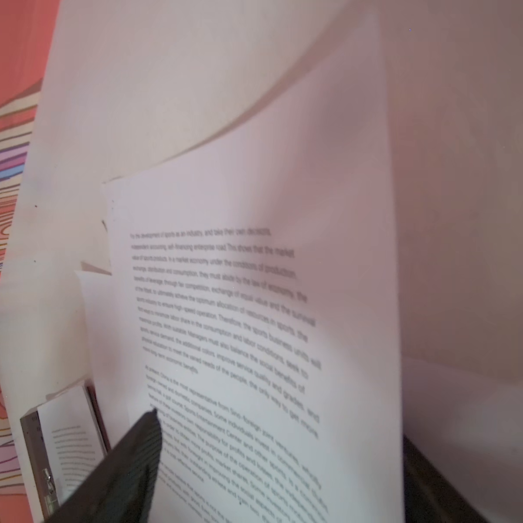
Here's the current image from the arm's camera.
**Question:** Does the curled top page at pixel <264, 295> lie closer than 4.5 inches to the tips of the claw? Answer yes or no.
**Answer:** Yes

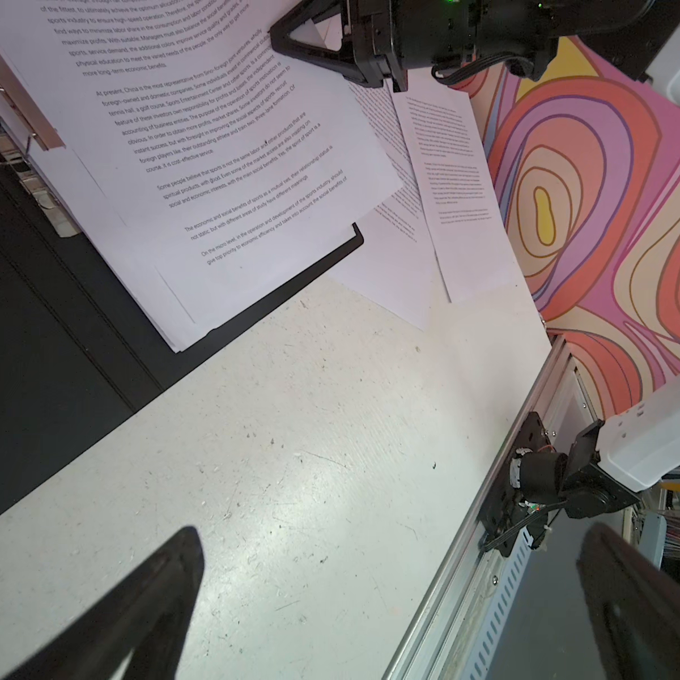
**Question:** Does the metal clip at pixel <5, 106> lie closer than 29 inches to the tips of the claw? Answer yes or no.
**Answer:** Yes

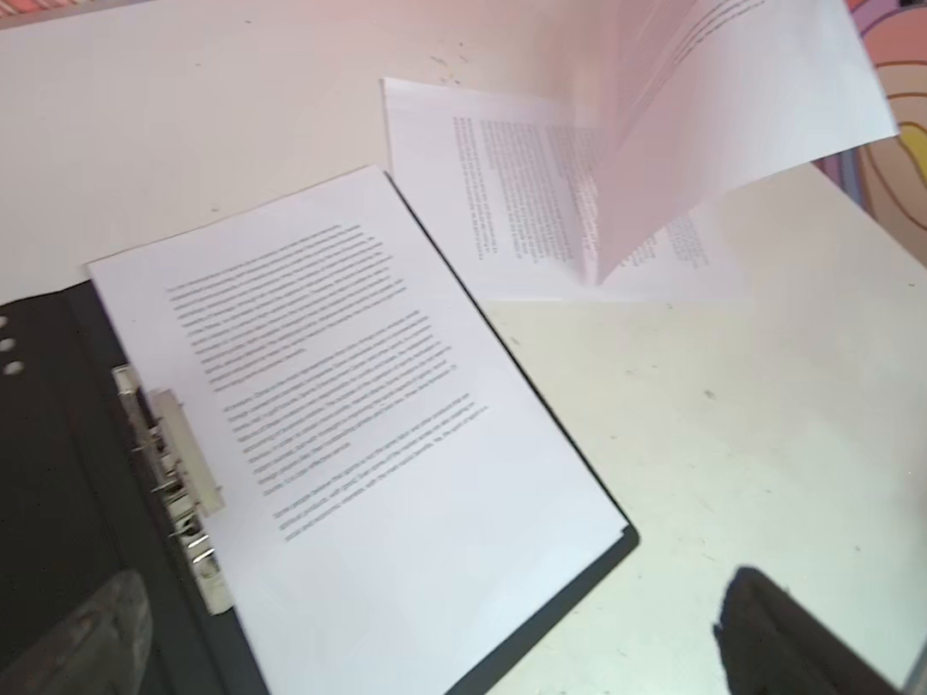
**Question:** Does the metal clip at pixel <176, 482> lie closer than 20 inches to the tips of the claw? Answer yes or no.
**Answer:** Yes

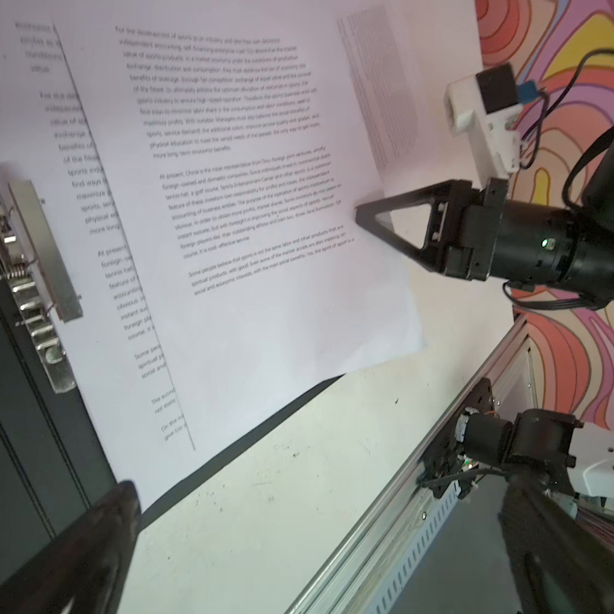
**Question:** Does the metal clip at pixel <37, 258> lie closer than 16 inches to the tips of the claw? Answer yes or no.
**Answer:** Yes

